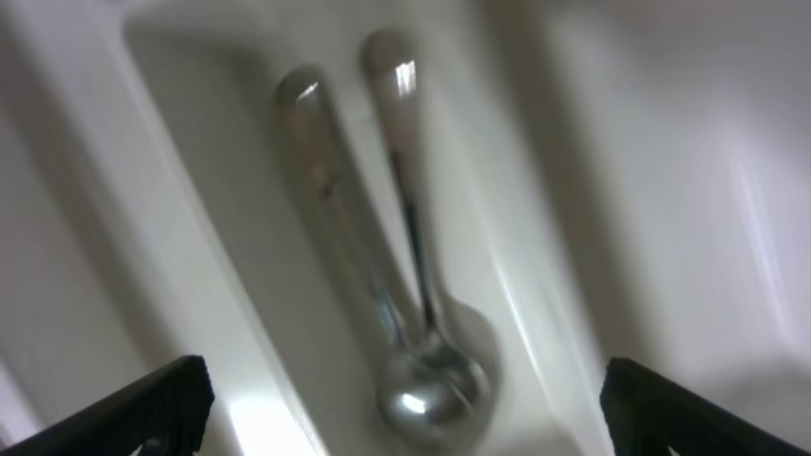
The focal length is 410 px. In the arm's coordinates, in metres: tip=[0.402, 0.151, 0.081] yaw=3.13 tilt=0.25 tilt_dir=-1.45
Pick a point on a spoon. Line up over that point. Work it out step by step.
Spoon: pixel (426, 407)
Where the gripper would land: (409, 270)
Error right in the picture: about 0.009 m
Error up in the picture: about -0.064 m
Picture right, in the arm's axes = (cos(yaw), sin(yaw)) = (cos(3.13), sin(3.13)) = (-1.000, 0.012)
Picture up, in the arm's axes = (-sin(yaw), cos(yaw)) = (-0.012, -1.000)
Move = error right * picture right + error up * picture up = 0.009 * (-1.000, 0.012) + (-0.064) * (-0.012, -1.000) = (-0.008, 0.064) m
Target = tip + move = (0.402, 0.151) + (-0.008, 0.064) = (0.394, 0.215) m
Distance to move = sqrt((-0.008)^2 + 0.064^2) = 0.064 m
Lined up before moving (within 0.02 m)? 0.064 >= 0.02, so no
